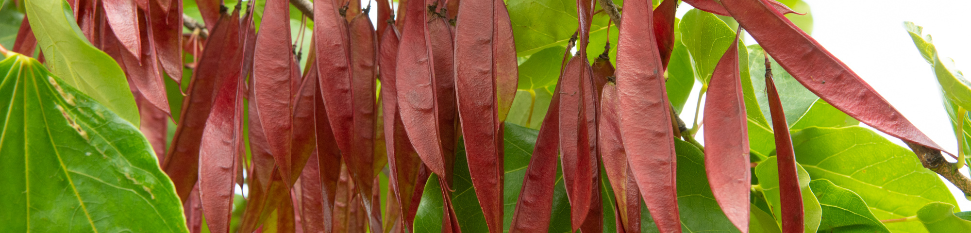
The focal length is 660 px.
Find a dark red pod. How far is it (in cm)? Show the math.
Pixel: (201, 105)
Edge pixels: (175, 190), (228, 15)
Apparent span = √((228 - 175)² + (190 - 15)²) = 183 px
Real span ≈ 8.0 cm
Distance = focal length × real span / apparent span = 660 × 8.0 / 183 = 28.9 cm
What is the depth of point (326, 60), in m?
0.243
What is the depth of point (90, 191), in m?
0.251
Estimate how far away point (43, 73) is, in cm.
26.5
